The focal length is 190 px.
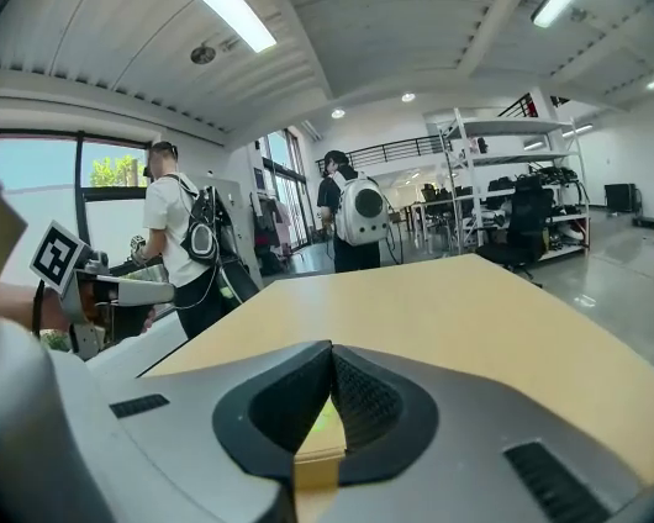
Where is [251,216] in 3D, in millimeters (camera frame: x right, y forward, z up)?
(-1304, 3048, 760)

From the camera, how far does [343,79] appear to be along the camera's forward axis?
177.0 cm

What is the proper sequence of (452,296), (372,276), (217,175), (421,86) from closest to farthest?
(452,296), (372,276), (421,86), (217,175)

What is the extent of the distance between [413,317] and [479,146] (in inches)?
89.59

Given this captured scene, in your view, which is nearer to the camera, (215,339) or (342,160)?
(215,339)

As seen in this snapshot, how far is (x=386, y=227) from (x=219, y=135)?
2.968m

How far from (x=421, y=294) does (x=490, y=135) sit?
2.775m

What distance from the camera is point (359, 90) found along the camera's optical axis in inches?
73.12

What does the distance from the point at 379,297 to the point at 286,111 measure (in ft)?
9.134

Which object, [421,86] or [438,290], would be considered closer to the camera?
[438,290]

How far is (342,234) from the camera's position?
4.105 feet

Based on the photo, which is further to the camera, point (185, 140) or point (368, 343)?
point (185, 140)

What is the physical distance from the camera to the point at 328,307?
58.8cm

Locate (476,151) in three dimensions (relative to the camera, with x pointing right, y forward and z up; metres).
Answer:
(1.612, 1.481, 1.185)

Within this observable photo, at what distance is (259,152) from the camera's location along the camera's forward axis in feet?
11.406

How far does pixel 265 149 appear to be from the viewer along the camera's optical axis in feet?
13.214

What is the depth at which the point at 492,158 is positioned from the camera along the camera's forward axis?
1448 millimetres

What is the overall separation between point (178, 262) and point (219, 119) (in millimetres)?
2505

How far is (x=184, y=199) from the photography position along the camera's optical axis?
2.711 feet

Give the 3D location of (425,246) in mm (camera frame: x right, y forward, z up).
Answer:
(1627, 2869, 247)

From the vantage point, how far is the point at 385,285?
64.6 centimetres

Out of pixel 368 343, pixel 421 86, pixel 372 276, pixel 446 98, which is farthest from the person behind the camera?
pixel 446 98

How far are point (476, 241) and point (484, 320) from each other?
93.24 inches
